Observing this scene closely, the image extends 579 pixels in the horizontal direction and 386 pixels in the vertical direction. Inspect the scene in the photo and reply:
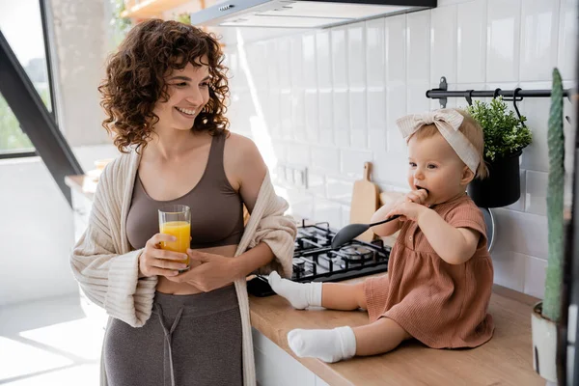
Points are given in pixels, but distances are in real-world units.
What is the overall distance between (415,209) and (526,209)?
0.41 m

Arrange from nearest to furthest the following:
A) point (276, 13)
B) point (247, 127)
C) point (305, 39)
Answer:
1. point (276, 13)
2. point (305, 39)
3. point (247, 127)

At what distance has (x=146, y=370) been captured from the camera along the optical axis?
144 cm

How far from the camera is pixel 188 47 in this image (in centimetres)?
136

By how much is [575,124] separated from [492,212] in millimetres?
1099

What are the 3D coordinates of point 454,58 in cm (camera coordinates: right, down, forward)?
(45, -37, 155)

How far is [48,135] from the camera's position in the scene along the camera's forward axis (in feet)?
12.1

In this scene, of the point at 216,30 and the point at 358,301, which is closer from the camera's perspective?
the point at 358,301

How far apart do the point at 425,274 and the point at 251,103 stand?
1718mm

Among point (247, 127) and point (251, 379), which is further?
point (247, 127)

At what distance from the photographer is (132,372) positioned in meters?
1.45

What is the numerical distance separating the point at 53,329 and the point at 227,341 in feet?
8.43

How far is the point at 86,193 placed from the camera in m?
2.87

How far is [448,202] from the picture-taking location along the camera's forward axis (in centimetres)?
123

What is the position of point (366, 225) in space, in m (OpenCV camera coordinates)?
(0.16, 0.07, 1.20)

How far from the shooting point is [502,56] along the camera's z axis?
1.41 m

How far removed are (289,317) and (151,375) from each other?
0.41m

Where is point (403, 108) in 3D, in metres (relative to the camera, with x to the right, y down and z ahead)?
(0.36, -0.26, 1.75)

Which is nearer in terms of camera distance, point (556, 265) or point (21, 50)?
point (556, 265)

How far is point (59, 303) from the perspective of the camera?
399cm

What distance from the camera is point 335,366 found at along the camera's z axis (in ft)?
3.51

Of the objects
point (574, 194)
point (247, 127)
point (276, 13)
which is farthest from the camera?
point (247, 127)

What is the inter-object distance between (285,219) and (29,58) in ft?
10.9
